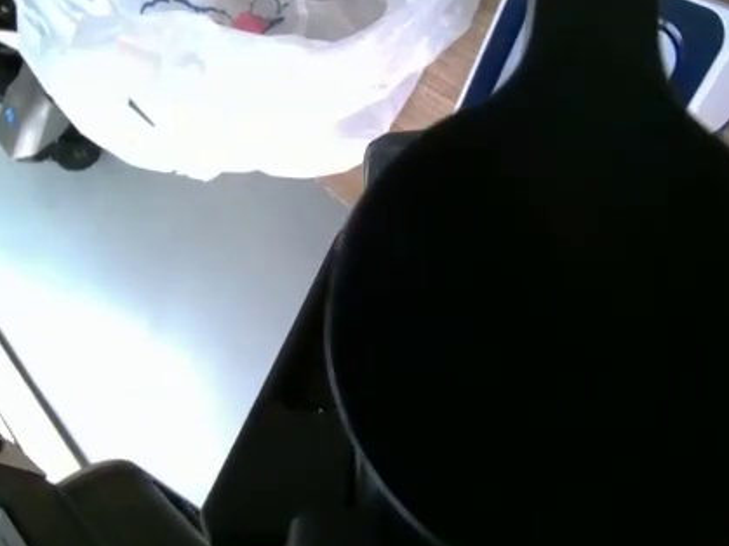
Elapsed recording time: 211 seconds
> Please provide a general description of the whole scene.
A large, dark, rounded shape fills much of the right side of the view. A white plastic bag lies along the top, next to a patch of wood-toned surface, and a blue and white object is partly visible in the upper right corner. A smooth grey surface with a bright glare occupies the left side.
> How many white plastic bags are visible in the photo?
There is one white plastic bag visible.
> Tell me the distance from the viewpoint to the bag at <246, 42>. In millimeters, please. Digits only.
253
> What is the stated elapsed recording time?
The stated elapsed recording time is 211 seconds.
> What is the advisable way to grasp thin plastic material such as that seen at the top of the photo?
Gently, to avoid tearing it.
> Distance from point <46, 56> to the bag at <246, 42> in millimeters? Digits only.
111
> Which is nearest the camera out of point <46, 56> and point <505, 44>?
point <505, 44>
